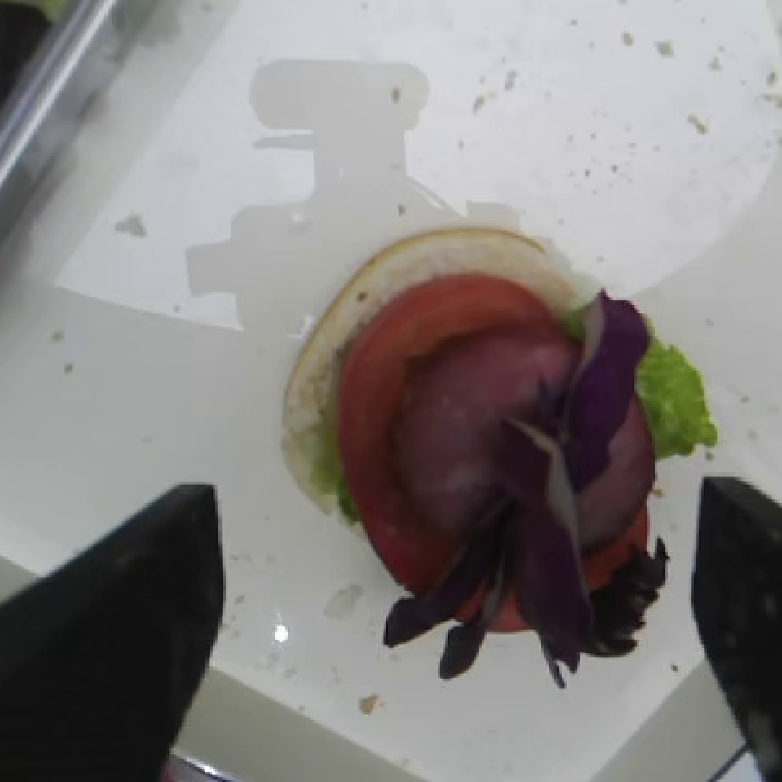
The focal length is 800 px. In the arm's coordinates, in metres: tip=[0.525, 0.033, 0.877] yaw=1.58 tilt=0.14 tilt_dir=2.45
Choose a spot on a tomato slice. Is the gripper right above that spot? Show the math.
Tomato slice: at (458, 305)
Going straight down, the gripper lands at: (437, 424)
Offset right in the picture ≈ 0.006 m
Offset up in the picture ≈ 0.022 m
Picture right, in the arm's axes = (cos(yaw), sin(yaw)) = (cos(1.58), sin(1.58)) = (-0.009, 1.000)
Picture up, in the arm's axes = (-sin(yaw), cos(yaw)) = (-1.000, -0.009)
Move = offset right × picture right + offset up × picture up = 0.006 × (-0.009, 1.000) + 0.022 × (-1.000, -0.009) = (-0.022, 0.006) m
New position = tip + move = (0.525, 0.033) + (-0.022, 0.006) = (0.503, 0.039) m
Length of the move = √((-0.022)² + 0.006²) = 0.023 m
Lined up (within 0.02 m)? 0.023 ≥ 0.02, so no
